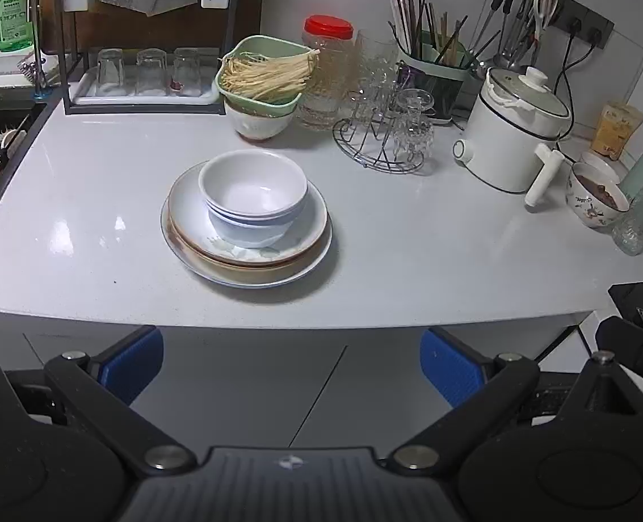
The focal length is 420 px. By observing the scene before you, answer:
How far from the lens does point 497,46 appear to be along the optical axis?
794mm

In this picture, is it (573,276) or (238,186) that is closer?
(238,186)

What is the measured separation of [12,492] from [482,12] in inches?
39.59

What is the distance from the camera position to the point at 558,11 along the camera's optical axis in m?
0.705

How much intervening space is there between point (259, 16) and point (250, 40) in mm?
94

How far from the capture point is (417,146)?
648 mm

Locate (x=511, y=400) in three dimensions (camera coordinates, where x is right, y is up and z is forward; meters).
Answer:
(0.041, -0.030, 0.081)

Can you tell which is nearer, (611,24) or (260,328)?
(260,328)

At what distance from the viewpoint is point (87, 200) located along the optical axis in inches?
19.57

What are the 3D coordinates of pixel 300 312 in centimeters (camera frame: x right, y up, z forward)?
(-2.3, -5.6, 46.2)

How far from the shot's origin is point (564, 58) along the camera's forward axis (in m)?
0.864

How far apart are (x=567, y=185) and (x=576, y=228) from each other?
3.88 inches

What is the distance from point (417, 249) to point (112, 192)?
42.2 centimetres

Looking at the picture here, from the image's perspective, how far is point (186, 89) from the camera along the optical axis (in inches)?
27.54

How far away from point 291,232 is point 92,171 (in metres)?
0.309

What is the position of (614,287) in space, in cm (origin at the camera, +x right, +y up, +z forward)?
(50.6, -5.5, 60.6)

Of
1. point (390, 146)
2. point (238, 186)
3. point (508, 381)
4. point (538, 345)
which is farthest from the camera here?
point (390, 146)

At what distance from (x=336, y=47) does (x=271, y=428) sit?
669 millimetres

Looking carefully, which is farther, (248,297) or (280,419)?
(280,419)

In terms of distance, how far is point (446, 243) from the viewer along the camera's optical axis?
1.960 feet

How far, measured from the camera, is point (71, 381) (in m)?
0.079

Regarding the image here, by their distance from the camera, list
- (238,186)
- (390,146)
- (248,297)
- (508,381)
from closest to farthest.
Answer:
(508,381) < (248,297) < (238,186) < (390,146)

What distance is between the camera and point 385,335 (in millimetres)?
485
